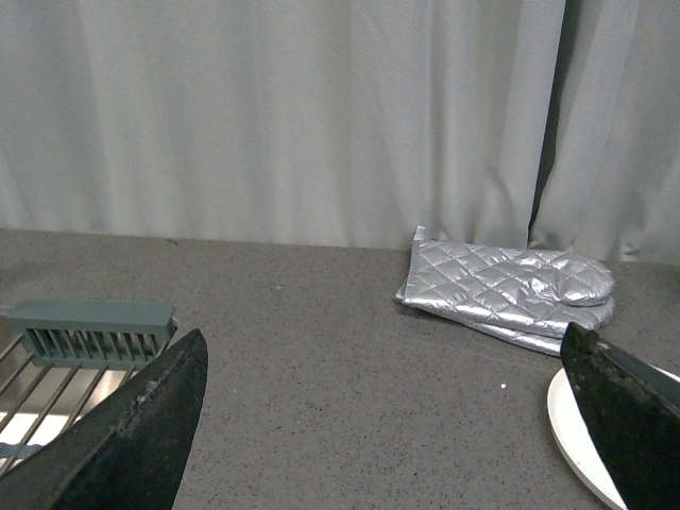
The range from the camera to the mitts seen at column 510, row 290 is 20.5in.
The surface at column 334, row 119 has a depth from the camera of 22.0in.
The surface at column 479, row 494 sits 13.6in from the camera.
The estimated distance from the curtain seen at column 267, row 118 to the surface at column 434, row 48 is 9.0in.
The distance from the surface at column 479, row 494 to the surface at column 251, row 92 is 20.2in.
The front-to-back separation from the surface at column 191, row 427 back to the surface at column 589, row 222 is 21.2in.
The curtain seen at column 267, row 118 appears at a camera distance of 22.2in.
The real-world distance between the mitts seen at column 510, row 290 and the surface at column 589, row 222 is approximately 8.5in.
